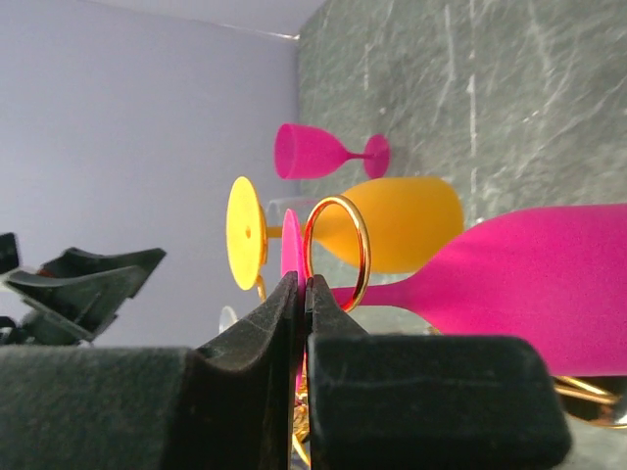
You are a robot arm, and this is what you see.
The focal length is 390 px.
How big is the depth gap between the surface at (82, 211) and the surface at (239, 254)? A rough figure will do. Spell it out. Answer: Forty-seven centimetres
So how far away from us is the surface at (360, 299) in this picture? A rough figure will do. Spell it out. Answer: Fifteen centimetres
dist the surface at (239, 254) to the surface at (360, 299)? A rough figure will do. Spell it out. Answer: Fourteen centimetres
between the surface at (222, 266) and the surface at (396, 148) which is further from camera Answer: The surface at (222, 266)
distance camera the surface at (209, 430)
A rough figure will do. Spell it out. Answer: Four centimetres
What distance is the surface at (20, 76) from the camera at? A rough figure will do. Spell it out. Answer: Sixty-nine centimetres
How far are the surface at (209, 430) and the surface at (82, 211) from each other? A rough figure will do. Spell it out. Answer: Eighty-three centimetres
From the surface at (396, 148), how far is the surface at (222, 266)? A rough figure will do. Spell it out. Answer: Forty-eight centimetres
